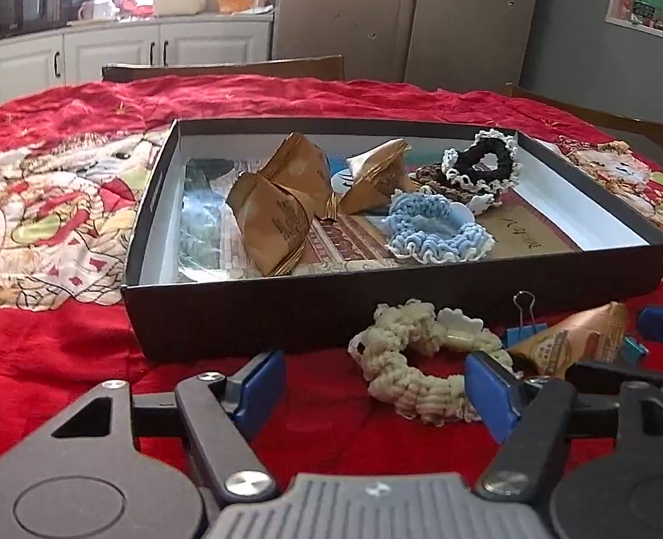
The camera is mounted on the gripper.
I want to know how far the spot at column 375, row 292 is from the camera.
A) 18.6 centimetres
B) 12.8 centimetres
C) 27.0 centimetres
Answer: A) 18.6 centimetres
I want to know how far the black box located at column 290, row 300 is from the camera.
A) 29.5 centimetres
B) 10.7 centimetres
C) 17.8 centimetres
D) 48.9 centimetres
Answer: C) 17.8 centimetres
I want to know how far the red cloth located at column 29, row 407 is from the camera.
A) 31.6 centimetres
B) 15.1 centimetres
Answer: B) 15.1 centimetres
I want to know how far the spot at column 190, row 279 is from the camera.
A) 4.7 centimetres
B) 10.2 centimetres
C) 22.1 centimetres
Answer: C) 22.1 centimetres
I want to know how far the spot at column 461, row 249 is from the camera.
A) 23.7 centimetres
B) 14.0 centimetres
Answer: A) 23.7 centimetres
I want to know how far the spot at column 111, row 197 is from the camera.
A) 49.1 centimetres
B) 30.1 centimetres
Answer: B) 30.1 centimetres
